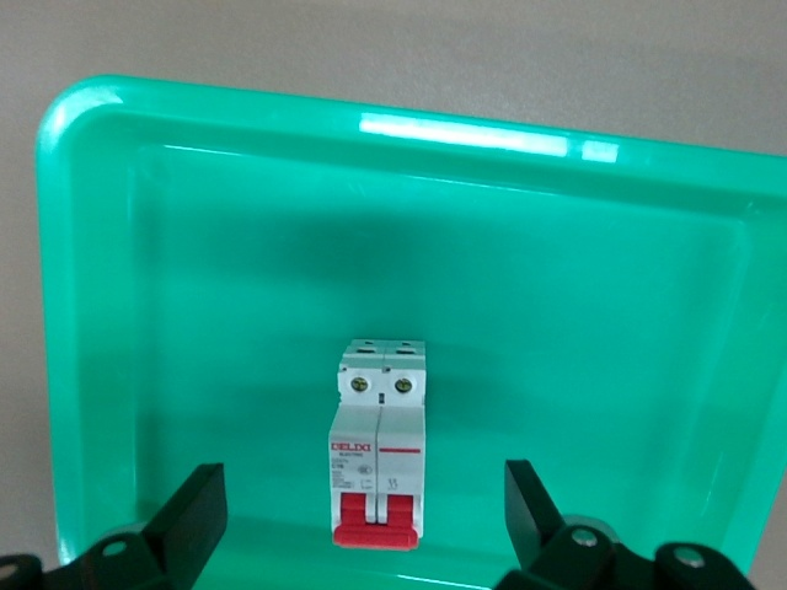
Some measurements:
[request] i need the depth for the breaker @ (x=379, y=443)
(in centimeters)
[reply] 17.2 centimeters
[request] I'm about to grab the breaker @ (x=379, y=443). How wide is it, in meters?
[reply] 0.034 meters
